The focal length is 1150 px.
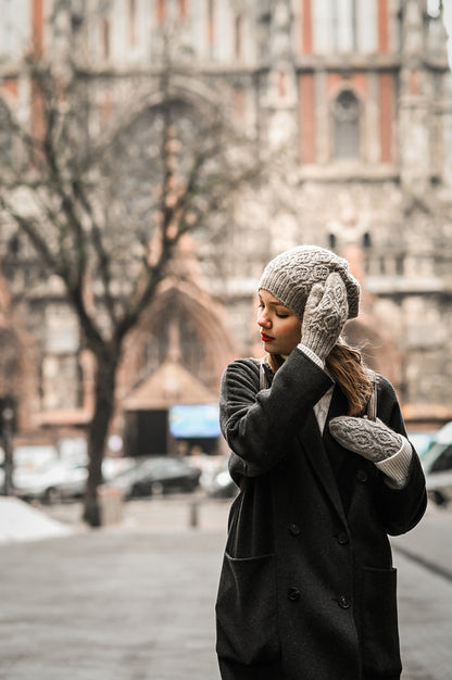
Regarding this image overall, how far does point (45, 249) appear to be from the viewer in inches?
816

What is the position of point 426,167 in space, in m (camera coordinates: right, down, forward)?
(7.18, -6.17, 41.34)

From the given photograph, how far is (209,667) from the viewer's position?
280 inches

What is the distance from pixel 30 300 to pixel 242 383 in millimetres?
38983

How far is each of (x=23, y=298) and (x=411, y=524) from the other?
121 feet

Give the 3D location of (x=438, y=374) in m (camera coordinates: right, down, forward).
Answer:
(7.47, 1.20, 40.56)

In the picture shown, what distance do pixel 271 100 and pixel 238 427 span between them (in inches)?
1554

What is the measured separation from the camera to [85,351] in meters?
40.0

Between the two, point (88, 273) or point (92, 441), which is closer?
point (92, 441)

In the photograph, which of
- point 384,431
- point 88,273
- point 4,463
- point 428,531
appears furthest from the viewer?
point 88,273

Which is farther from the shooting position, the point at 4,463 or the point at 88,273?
the point at 88,273

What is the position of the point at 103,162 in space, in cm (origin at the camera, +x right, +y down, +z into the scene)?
(-251, -365, 2370)

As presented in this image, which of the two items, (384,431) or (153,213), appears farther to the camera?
(153,213)

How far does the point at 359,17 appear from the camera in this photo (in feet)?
139

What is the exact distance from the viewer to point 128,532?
63.7 ft

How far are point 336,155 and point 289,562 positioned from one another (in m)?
40.6

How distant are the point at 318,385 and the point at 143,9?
42166 millimetres

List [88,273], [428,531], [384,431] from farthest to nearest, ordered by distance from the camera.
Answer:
[88,273] → [428,531] → [384,431]

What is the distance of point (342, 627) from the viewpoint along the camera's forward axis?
9.12 feet

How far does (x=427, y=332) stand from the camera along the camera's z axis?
1609 inches

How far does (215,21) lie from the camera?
42.6 m

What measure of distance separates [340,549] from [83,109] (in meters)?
24.0

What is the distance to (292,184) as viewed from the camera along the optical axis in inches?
1614
